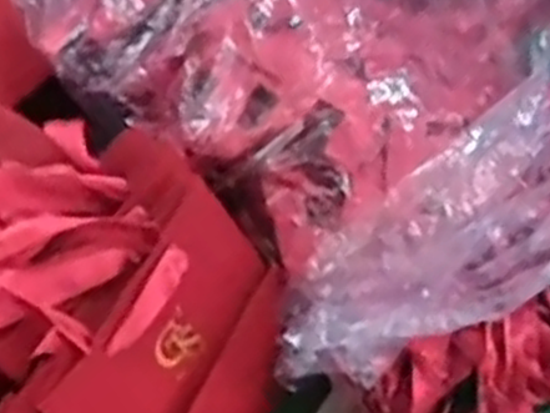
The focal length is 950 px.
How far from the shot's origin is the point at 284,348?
1.589ft

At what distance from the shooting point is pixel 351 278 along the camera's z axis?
500mm

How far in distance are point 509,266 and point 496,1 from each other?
0.793 feet

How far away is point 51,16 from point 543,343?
13.91 inches

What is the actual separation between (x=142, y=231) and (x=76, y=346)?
0.065m

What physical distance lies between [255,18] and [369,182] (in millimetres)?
115

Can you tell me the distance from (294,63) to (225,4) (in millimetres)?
52

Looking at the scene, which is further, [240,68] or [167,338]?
[240,68]

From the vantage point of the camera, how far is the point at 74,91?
0.600 metres

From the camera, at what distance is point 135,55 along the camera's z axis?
55.3 centimetres

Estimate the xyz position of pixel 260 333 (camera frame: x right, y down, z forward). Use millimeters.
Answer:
(-8, 68, 512)

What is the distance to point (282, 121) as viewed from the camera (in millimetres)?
521

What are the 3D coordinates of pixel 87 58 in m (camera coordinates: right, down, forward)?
(-0.111, -0.089, 0.570)

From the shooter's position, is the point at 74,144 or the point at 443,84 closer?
the point at 74,144

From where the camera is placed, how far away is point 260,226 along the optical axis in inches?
21.02

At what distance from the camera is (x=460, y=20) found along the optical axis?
62.0 cm

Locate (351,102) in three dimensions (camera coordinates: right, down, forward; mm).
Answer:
(42, -57, 523)

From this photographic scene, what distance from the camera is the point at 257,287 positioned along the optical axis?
51.3 centimetres

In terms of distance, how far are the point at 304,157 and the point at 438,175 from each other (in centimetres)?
7.4

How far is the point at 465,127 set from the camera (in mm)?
525

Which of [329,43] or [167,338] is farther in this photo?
[329,43]
